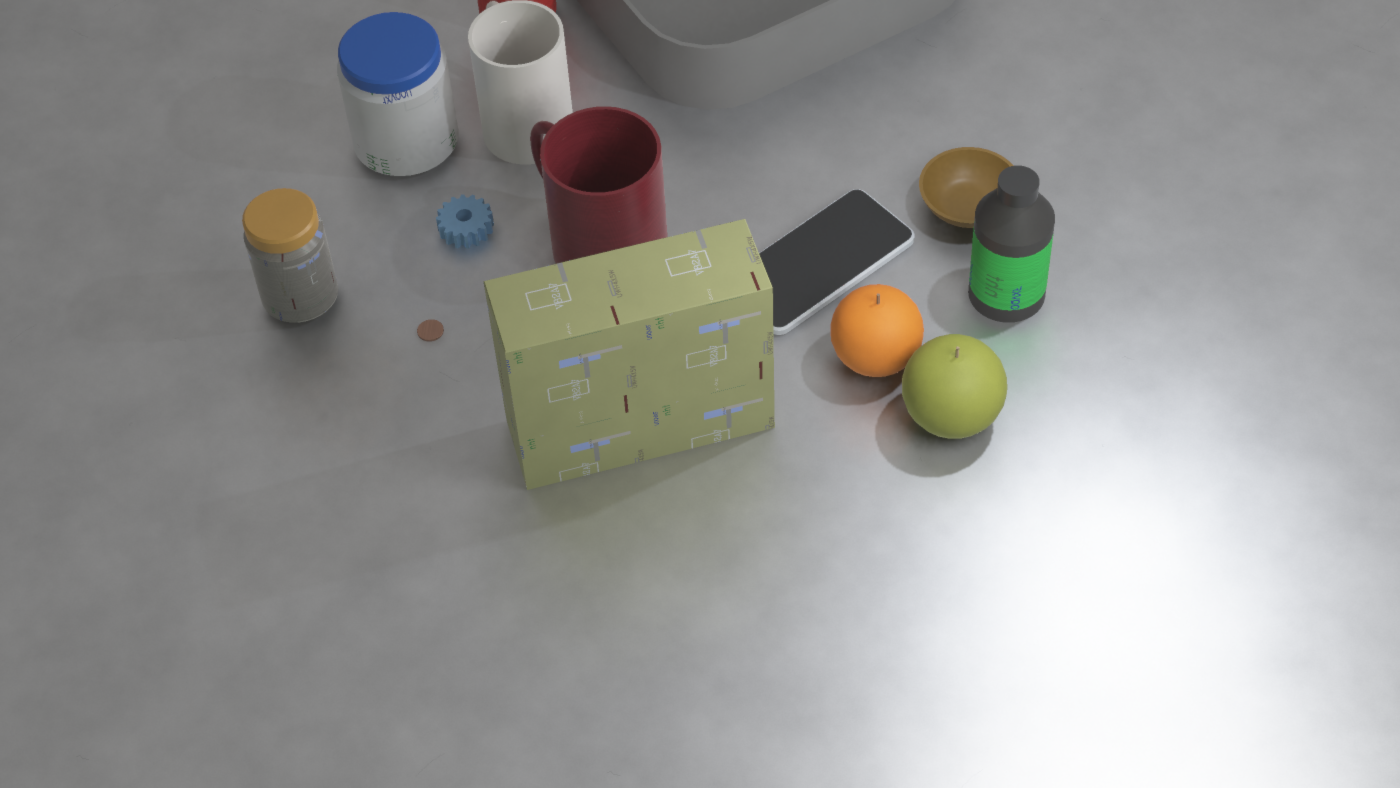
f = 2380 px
1. 3 meters: is the mug @ (521, 85) farther than that from the camera?
no
2. Quick one: depth of the bottle @ (1011, 248)? (in m)
1.74 meters
3. Give the depth of the phone @ (830, 255) relative to the camera. (in m)
1.84 meters
4. Which has the larger depth value, the surface at (1357, 711) or the surface at (398, 140)?
the surface at (398, 140)
5. How much distance separates the camera from the coin @ (430, 330)? (in m)
1.82 meters
6. In this picture, how far from the camera is the surface at (607, 349)? (in m)
1.63 meters
7. How far does the surface at (939, 39) lie from the point of view of this shot? (in m)
1.99 meters
8. At what distance from the camera does the surface at (241, 400) appear? (in m)
1.79 meters
